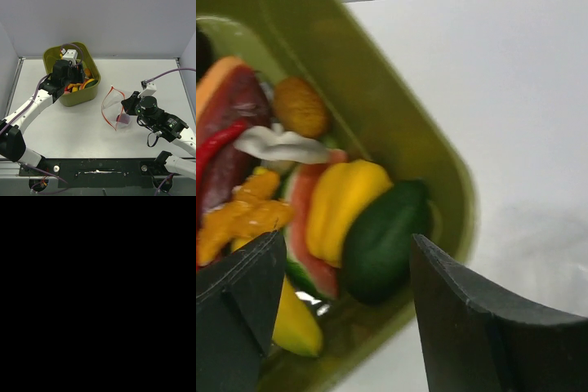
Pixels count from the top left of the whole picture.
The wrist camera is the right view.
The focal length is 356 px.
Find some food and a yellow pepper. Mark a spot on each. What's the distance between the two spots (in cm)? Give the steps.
Food: pixel (252, 188), depth ≈ 29.1 cm
Yellow pepper: pixel (345, 200), depth ≈ 28.4 cm
Gap in the image plane ≈ 7.7 cm
Depth gap = 29.1 - 28.4 = 0.7 cm
Distance = sqrt(gap in the image plane^2 + depth gap^2) = sqrt(7.7^2 + 0.7^2) = 7.7 cm
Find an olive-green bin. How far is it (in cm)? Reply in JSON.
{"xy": [399, 107], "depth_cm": 26.1}
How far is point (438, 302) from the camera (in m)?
0.09
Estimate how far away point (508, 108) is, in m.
0.47
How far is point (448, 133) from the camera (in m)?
0.44
